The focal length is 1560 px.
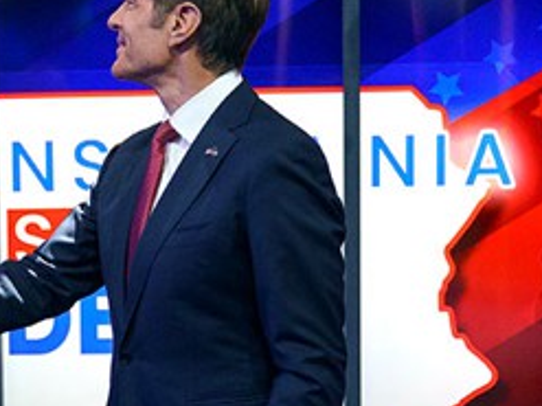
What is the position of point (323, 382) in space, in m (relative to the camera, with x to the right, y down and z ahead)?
(0.07, 0.23, 2.05)

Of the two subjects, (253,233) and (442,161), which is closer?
(253,233)

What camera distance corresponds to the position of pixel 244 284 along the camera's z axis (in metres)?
2.09

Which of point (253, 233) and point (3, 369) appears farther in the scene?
point (3, 369)

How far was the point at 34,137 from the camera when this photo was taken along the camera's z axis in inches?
172

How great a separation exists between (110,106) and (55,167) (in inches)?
9.1

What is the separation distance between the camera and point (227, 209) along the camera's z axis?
2062 mm

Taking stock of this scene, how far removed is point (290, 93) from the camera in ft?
14.4

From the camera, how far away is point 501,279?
177 inches

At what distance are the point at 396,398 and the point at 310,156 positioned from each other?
8.14 feet

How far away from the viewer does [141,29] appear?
218cm

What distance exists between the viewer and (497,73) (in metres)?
4.47

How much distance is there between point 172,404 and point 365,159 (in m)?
2.42

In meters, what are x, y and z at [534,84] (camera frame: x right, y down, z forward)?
(0.71, -0.32, 4.49)

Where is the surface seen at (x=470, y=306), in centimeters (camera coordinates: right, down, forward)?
(55, 29, 449)

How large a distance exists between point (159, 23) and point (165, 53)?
0.04 metres

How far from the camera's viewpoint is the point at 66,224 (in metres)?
2.62

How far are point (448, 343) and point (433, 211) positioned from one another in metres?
0.37

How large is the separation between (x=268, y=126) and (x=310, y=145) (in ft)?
0.20

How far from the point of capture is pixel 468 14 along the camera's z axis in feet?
14.6

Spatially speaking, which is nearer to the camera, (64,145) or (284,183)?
(284,183)
